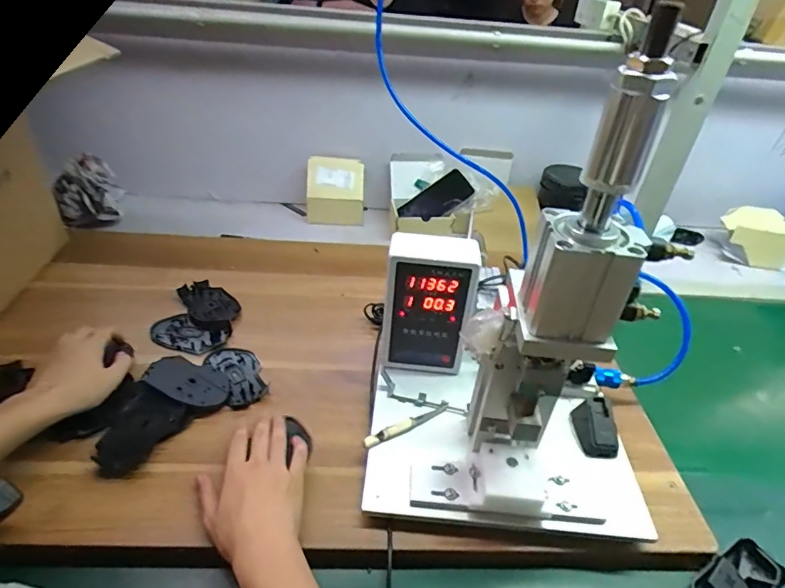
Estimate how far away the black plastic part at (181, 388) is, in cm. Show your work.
Endpoints: (156, 360), (225, 405)
True size ≈ 10.4 cm
Size in the image = sqrt((225 - 156)^2 + (405 - 360)^2) = 82 px
Focal length ≈ 490 px
Depth = focal length * true size / size in the image = 490 * 10.4 / 82 = 62.1 cm
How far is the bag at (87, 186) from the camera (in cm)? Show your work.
Endpoints: (86, 153), (86, 228)
True size ≈ 14.0 cm
Size in the image = 228 - 153 = 75 px
Depth = focal length * true size / size in the image = 490 * 14.0 / 75 = 91.5 cm
